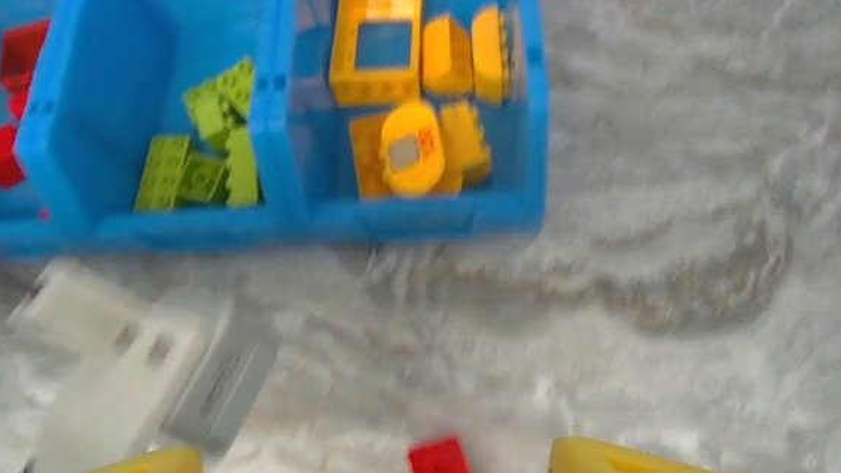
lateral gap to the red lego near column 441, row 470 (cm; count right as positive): +4.1
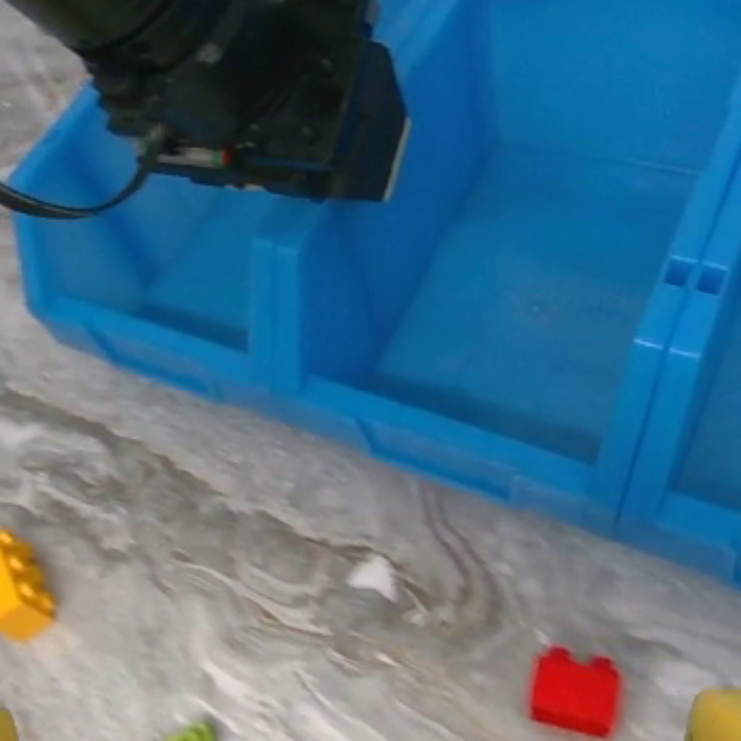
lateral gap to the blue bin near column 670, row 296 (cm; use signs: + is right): +10.7
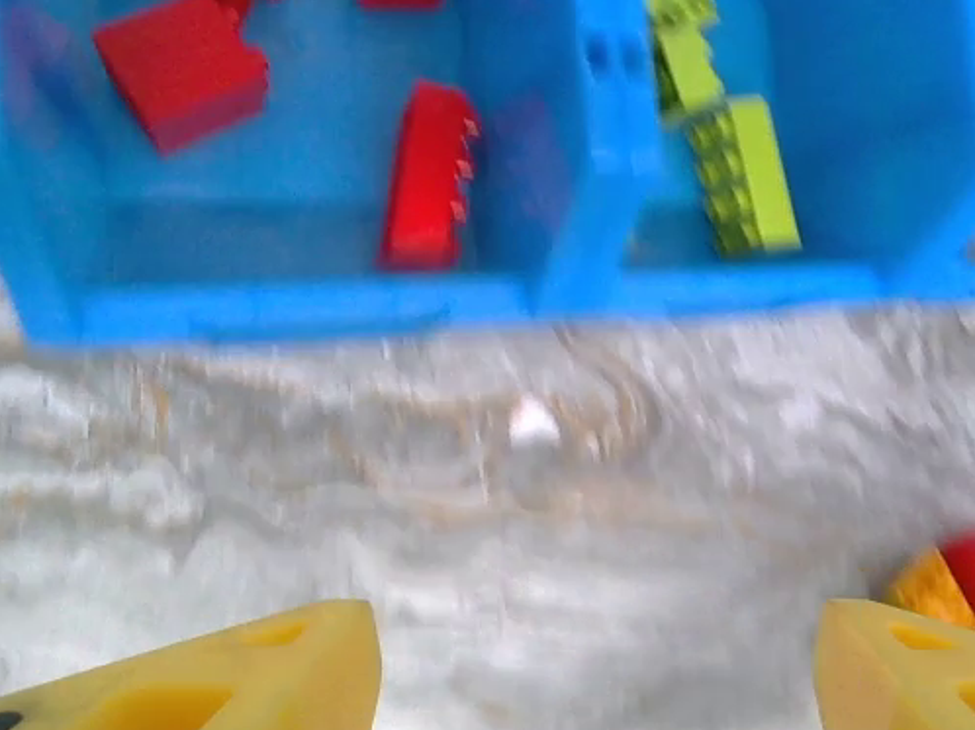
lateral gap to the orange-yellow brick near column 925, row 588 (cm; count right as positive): +15.6
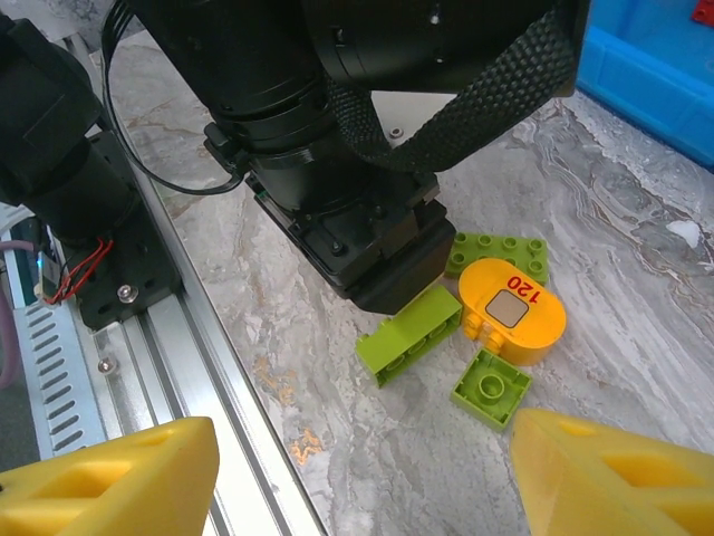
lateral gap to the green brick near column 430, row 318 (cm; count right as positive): +4.0
